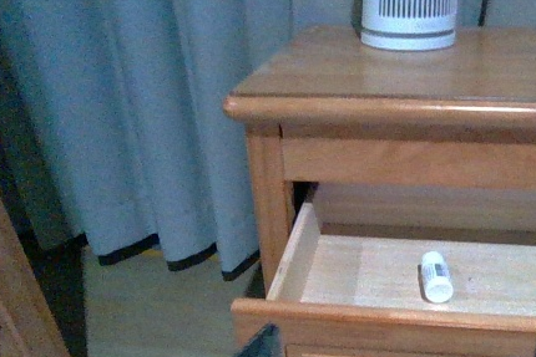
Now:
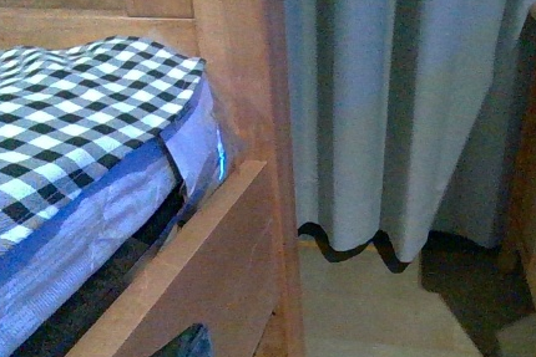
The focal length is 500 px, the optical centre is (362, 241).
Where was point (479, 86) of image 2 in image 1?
hidden
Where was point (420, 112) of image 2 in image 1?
hidden
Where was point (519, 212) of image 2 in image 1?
hidden
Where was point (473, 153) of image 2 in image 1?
hidden
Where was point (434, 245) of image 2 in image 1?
hidden
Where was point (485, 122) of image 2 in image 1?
hidden
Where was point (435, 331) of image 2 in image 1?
out of view
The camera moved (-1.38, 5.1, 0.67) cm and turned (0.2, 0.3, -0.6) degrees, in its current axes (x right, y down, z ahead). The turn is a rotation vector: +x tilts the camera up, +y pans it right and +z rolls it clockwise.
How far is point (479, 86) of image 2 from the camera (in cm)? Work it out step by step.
Same point in image 1: hidden, so can't triangulate
Depth by eye: about 84.6 cm
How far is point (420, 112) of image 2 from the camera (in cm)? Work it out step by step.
Same point in image 1: hidden, so can't triangulate
Depth by eye: about 81.5 cm
